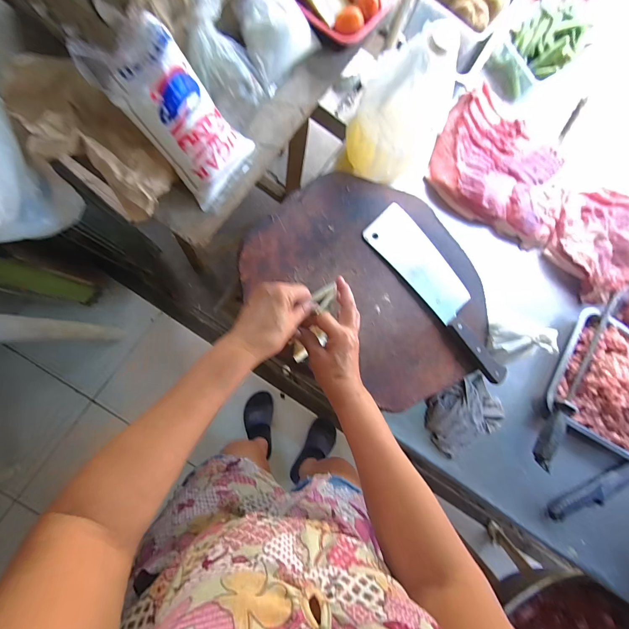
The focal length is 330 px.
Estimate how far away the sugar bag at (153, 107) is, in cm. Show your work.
Endpoints: (69, 38), (215, 200)
Real size ~ 28.3 cm
Size in the image = sqrt((215 - 69)**2 + (200 - 38)**2) = 218 px
Depth = focal length * real size / size in the image = 330 * 28.3 / 218 = 42.8 cm
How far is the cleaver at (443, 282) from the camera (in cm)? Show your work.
Endpoints: (373, 220), (505, 371)
Real size ~ 36.6 cm
Size in the image = sqrt((505 - 373)**2 + (371 - 220)**2) = 201 px
Depth = focal length * real size / size in the image = 330 * 36.6 / 201 = 60.1 cm
